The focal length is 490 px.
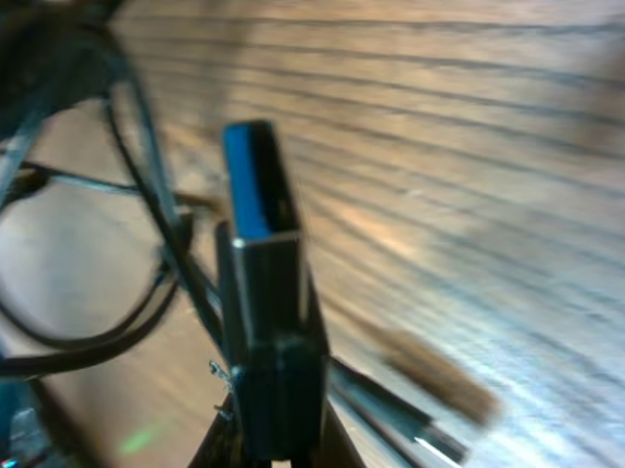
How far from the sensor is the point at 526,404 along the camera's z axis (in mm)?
135

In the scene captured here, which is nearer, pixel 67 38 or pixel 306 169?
pixel 67 38

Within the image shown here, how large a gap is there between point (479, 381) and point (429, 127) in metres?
0.074

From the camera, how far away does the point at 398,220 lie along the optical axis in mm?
144

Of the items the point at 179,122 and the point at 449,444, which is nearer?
the point at 449,444

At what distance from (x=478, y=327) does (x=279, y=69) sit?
98mm

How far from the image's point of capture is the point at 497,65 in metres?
0.112

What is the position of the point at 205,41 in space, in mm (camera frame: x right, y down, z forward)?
(-39, -71, 175)

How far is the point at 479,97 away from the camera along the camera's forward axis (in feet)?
0.383

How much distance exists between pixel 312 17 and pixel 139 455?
360 millimetres

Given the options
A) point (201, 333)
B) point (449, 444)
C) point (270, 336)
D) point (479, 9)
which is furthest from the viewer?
point (201, 333)

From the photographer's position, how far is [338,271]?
0.168 m

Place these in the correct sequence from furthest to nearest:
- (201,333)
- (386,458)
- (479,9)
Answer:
(201,333), (386,458), (479,9)

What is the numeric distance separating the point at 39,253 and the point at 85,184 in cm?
14.6

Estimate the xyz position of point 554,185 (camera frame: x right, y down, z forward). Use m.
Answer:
(0.055, -0.011, 0.112)

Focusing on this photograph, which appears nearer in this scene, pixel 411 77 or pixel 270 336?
pixel 270 336

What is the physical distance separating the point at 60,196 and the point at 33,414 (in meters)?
0.303

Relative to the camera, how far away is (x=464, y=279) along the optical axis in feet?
0.445

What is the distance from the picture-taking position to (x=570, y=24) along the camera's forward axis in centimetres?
10.0

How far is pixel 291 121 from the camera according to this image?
0.159 m

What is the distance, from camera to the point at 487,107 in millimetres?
116

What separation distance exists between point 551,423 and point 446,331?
3.5cm

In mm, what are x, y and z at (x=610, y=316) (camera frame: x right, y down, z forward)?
(67, 19, 113)
